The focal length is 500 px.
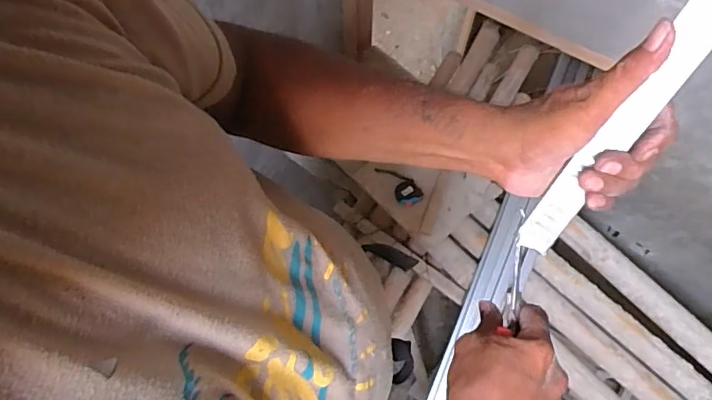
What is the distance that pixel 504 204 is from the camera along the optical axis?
59.69 inches

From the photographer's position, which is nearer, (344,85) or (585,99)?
(585,99)

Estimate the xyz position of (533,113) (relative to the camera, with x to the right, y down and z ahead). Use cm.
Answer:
(12.9, -6.3, 36.8)

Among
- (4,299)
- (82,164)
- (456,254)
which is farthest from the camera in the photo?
(456,254)

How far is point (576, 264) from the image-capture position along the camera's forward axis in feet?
4.92

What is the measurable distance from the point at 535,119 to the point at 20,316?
325 mm

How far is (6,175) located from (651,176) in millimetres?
1583

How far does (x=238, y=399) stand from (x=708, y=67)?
3.971ft

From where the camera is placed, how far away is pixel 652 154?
0.35 m

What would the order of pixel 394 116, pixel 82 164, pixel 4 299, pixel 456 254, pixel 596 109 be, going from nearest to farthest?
pixel 4 299 → pixel 82 164 → pixel 596 109 → pixel 394 116 → pixel 456 254

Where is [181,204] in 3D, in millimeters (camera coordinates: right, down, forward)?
(-87, 2, 253)

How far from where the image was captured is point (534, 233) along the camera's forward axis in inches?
16.67

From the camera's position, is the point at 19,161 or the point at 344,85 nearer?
the point at 19,161

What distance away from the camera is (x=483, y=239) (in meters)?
1.51

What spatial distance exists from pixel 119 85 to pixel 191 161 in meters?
0.05

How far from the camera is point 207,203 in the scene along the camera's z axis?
26.8 cm

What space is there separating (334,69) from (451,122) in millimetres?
105

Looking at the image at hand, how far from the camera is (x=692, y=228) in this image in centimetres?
152.3

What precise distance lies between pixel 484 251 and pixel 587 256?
1.014 feet

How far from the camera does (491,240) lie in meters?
1.50

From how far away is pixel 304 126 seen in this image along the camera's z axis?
0.43 meters

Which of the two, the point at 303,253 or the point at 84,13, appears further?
the point at 303,253

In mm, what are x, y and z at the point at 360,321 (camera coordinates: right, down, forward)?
(4, 100, 414)
